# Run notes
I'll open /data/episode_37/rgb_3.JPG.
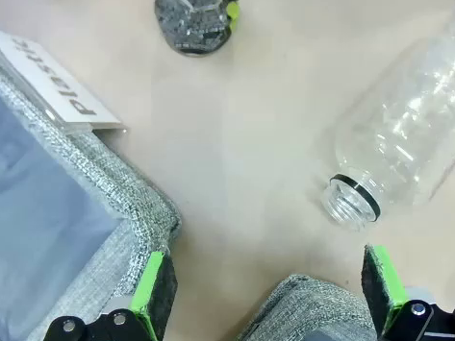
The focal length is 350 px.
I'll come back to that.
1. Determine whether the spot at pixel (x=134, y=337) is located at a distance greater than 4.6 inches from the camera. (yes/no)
No.
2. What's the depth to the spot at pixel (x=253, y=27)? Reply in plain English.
Roughly 10.5 inches.
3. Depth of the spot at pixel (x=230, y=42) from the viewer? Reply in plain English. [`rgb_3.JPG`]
Roughly 10.4 inches.
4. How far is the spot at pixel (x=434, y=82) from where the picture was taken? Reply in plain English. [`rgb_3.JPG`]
The depth is 10.7 inches.
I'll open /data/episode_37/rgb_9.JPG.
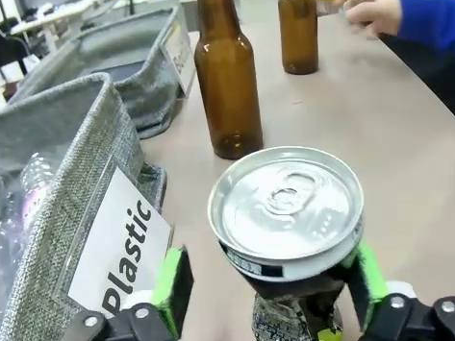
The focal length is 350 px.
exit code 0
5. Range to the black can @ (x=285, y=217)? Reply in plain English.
Roughly 4.5 inches from the viewpoint.
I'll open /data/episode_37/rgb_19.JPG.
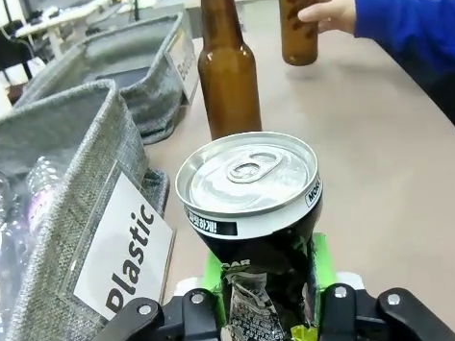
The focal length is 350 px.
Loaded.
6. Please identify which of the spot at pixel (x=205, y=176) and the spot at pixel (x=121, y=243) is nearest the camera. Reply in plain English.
The spot at pixel (x=205, y=176) is closer.
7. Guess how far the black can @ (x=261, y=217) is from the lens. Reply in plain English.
Its depth is about 4.0 inches.
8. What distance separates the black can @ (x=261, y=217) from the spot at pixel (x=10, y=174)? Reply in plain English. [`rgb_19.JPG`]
Straight line: 14.8 inches.
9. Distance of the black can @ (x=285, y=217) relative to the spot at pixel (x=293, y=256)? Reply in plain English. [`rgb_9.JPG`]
Looks like 0.6 inches.
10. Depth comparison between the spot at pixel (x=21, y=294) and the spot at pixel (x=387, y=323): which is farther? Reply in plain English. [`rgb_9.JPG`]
The spot at pixel (x=21, y=294), I'd say.
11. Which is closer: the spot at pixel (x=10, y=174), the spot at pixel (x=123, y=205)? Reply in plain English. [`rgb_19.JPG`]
Pretty sure it's the spot at pixel (x=123, y=205).
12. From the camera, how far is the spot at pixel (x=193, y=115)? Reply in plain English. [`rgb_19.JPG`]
I'd say 18.1 inches.
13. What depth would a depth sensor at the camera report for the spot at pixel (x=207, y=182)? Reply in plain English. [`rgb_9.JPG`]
13.1 inches or so.
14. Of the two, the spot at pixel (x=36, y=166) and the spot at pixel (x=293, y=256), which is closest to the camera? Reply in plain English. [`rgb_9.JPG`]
Going with the spot at pixel (x=293, y=256).
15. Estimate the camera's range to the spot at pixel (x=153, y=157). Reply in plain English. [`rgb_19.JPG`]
Close to 15.8 inches.
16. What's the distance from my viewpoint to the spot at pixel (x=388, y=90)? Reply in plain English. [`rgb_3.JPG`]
10.6 inches or so.
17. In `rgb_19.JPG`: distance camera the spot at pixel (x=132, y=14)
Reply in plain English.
The depth is 71.2 inches.
